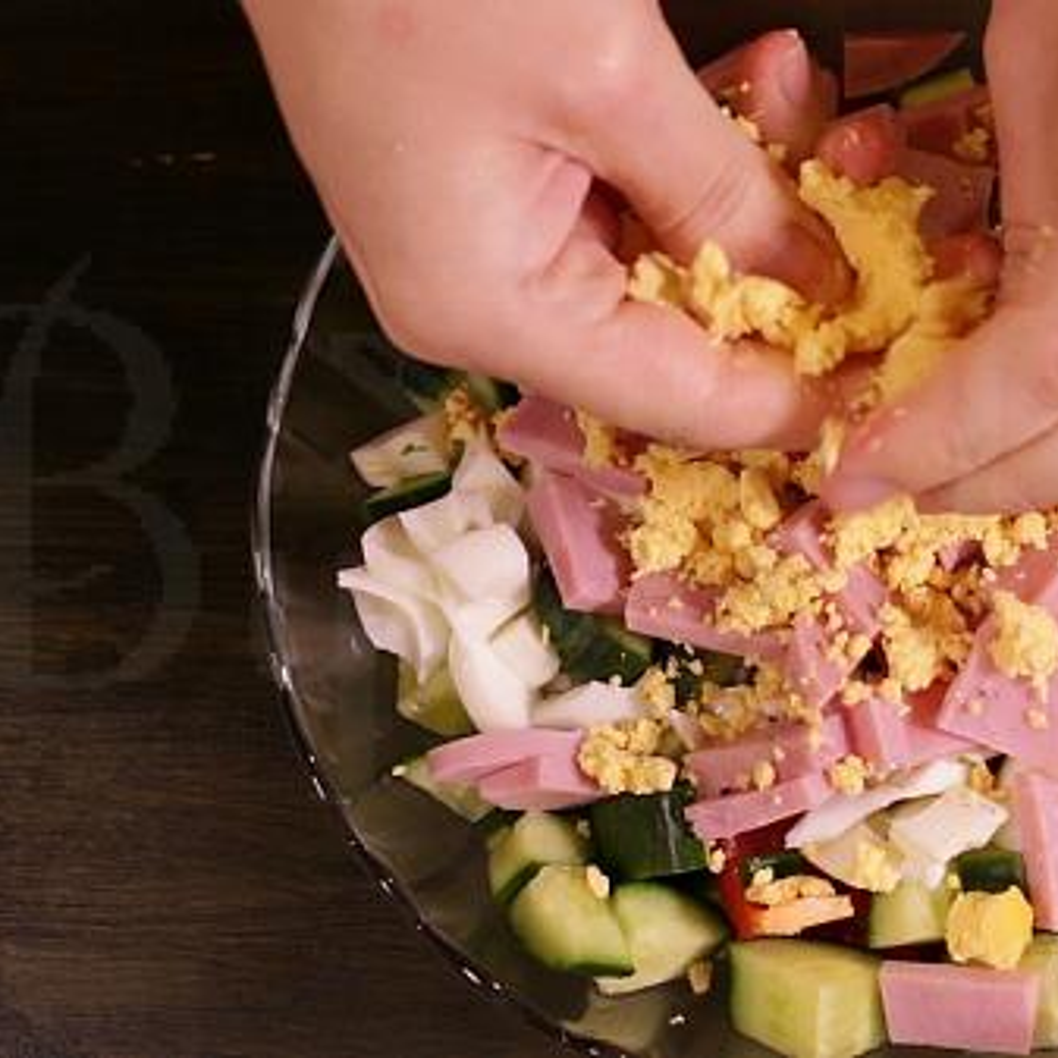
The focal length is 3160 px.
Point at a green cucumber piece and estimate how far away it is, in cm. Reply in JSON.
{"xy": [660, 933], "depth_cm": 55.1}
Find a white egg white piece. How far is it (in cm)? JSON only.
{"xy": [874, 802], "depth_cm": 54.2}
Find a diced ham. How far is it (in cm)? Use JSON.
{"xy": [767, 748], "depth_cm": 53.8}
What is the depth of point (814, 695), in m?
0.53
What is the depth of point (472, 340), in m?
0.48
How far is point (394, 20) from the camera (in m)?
0.46
